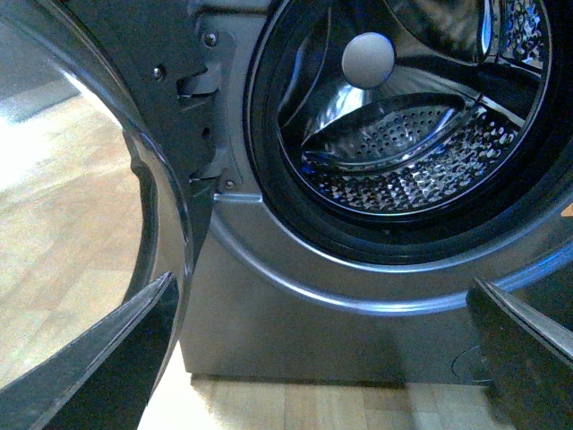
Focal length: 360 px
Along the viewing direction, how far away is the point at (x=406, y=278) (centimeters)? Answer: 49 cm
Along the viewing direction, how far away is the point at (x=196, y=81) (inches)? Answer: 13 in
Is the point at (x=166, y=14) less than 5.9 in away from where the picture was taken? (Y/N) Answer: N
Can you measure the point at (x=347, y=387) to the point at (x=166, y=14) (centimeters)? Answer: 62 cm
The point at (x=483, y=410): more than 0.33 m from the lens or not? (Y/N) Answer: Y
